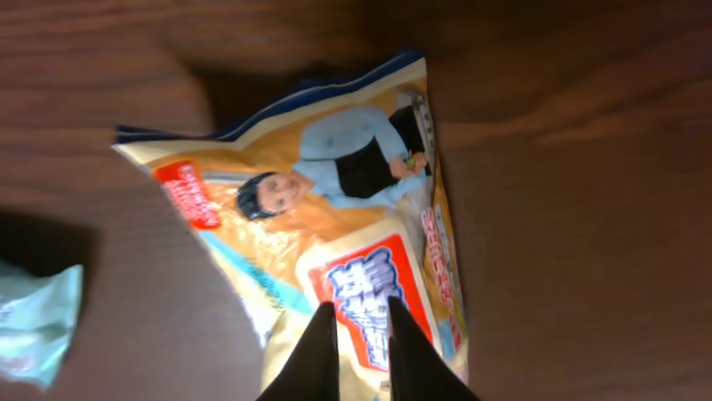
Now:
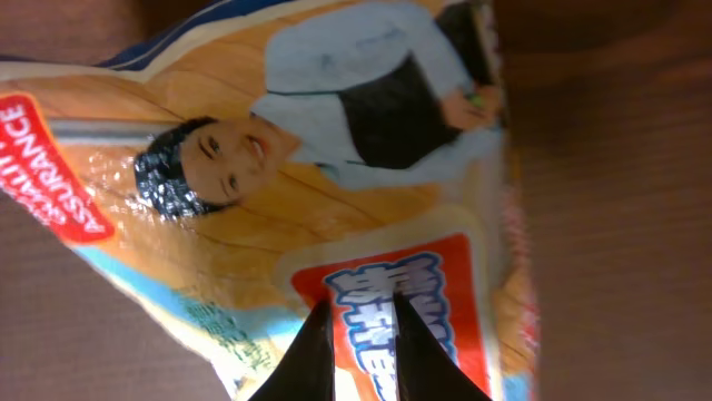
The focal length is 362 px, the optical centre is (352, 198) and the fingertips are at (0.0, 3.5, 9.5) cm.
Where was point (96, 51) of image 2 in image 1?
[184, 121]
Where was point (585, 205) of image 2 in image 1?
[497, 220]
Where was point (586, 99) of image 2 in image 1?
[494, 152]
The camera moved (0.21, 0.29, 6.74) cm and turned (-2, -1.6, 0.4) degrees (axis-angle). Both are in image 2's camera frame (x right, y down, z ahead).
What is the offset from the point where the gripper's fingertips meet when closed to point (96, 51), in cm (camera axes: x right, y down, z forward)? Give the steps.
In image 1: (184, 121)
Lens distortion: small
Without the rotation = (184, 121) rotated by (2, 1.6, -0.4) degrees = (194, 110)
Disparity in x = 194 - 96 = 98 px
Pixels from centre = 194 - 352 = -158 px
Depth = (focal length × move right - pixels from centre × move ahead) / disparity = (362 × 0.21 - (-158) × 6.74) / 98 = (76.02 - (-1064.92)) / 98 = 1140.94 / 98 = 11.6 cm
Right of the camera = (x - centre x) × depth / focal length = (96 - 352) × 11.6 / 362 = -8.2 cm
Down from the camera = (y - centre y) × depth / focal length = (51 - 198) × 11.6 / 362 = -4.7 cm
From the fingertips = (right, down, depth) - fingertips = (-8.2, -4.7, 11.6) - (0.0, 3.5, 9.5) = (-8.2, -8.2, 2.1) cm
Between the fingers? no
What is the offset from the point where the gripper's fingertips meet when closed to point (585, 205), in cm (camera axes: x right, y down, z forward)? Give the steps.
In image 1: (497, 220)
Lens distortion: small
Without the rotation = (497, 220) rotated by (2, 1.6, -0.4) degrees = (509, 206)
Disparity in x = 509 - 585 = -76 px
Pixels from centre = 509 - 352 = 157 px
Depth = (focal length × move right - pixels from centre × move ahead) / disparity = (362 × 0.21 - 157 × 6.74) / (-76) = (76.02 - 1058.18) / (-76) = -982.16 / (-76) = 12.9 cm
Right of the camera = (x - centre x) × depth / focal length = (585 - 352) × 12.9 / 362 = 8.3 cm
Down from the camera = (y - centre y) × depth / focal length = (205 - 198) × 12.9 / 362 = 0.2 cm
From the fingertips = (right, down, depth) - fingertips = (8.3, 0.2, 12.9) - (0.0, 3.5, 9.5) = (8.3, -3.3, 3.4) cm
Between the fingers? no
